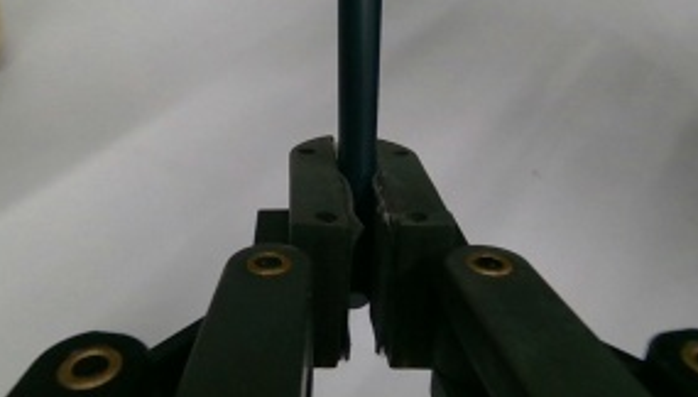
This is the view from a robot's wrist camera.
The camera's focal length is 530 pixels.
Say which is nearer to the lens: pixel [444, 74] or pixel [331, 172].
pixel [331, 172]
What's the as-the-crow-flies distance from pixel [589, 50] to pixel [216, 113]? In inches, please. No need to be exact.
8 in
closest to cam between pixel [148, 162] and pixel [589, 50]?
pixel [148, 162]
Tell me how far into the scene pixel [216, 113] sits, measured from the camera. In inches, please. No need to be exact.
8 in
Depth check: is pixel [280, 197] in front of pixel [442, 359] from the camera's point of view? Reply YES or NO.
NO
